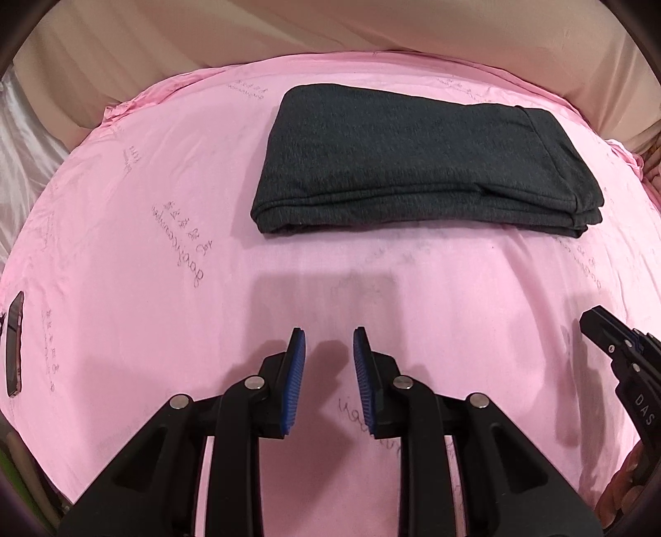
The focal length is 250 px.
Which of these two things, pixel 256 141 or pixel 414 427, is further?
pixel 256 141

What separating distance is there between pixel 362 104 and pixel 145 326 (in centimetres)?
27.3

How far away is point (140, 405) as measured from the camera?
0.115 m

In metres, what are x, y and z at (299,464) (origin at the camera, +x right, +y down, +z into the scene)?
(-0.016, 0.100, 0.103)

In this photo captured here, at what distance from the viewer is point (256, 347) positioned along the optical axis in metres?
0.135

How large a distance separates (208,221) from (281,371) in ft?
0.466

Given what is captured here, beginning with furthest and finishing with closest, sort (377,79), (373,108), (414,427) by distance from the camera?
(377,79) > (373,108) > (414,427)

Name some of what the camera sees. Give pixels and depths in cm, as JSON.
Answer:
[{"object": "pants", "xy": [417, 161], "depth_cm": 14.3}, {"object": "pink sheet", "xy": [165, 298], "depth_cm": 15.2}]

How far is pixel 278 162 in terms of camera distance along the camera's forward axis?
169mm

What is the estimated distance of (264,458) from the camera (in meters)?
0.105

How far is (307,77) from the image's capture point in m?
0.301

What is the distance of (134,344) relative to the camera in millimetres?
136

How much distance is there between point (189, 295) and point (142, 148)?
279 millimetres

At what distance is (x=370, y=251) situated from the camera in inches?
6.31

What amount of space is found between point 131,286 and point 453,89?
17.90 inches

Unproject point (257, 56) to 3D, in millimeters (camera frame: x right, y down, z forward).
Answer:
(-123, -363, 310)

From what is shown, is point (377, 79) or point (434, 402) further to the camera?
point (377, 79)

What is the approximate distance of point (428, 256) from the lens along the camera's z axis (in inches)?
6.15
